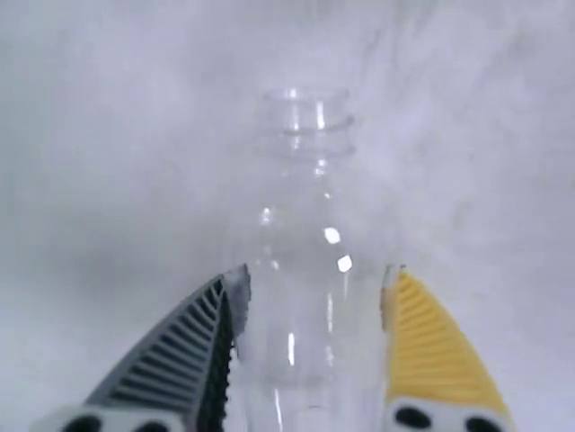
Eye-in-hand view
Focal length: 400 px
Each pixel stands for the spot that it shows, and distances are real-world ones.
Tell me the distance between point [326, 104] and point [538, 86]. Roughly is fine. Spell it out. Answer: six centimetres
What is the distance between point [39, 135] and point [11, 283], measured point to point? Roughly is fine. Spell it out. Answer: five centimetres
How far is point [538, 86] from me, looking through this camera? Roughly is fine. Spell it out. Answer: eleven centimetres
